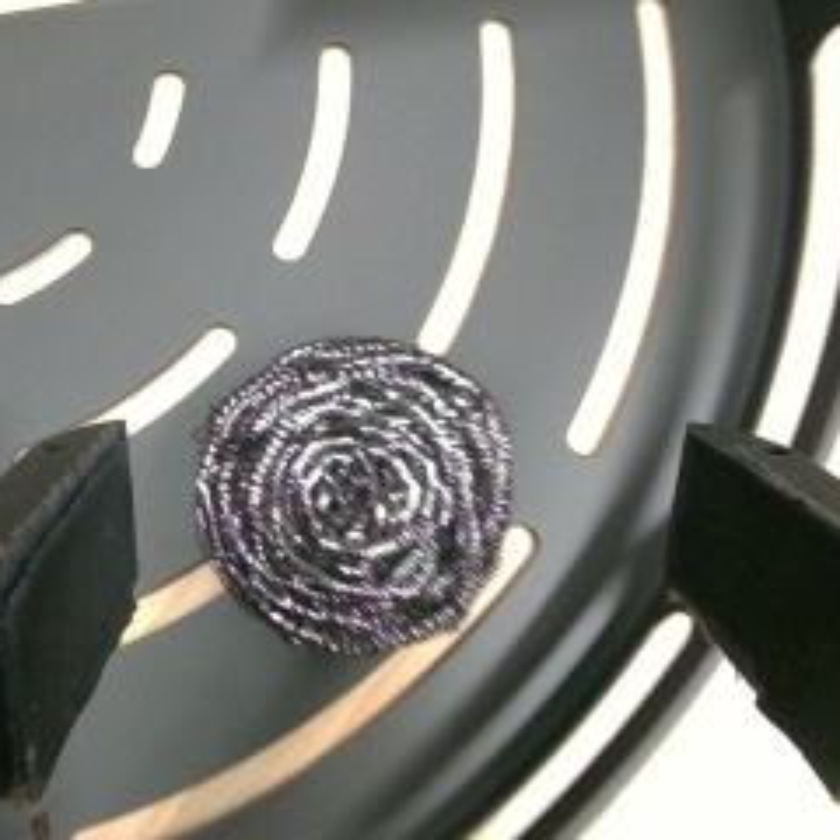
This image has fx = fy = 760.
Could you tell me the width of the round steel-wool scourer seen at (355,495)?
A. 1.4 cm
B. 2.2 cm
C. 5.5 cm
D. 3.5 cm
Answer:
C
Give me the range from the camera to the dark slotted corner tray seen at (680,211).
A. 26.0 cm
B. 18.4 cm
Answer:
B
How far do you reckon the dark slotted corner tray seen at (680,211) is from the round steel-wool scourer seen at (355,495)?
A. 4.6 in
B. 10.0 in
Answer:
A
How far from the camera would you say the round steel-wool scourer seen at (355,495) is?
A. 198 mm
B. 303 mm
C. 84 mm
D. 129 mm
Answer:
D
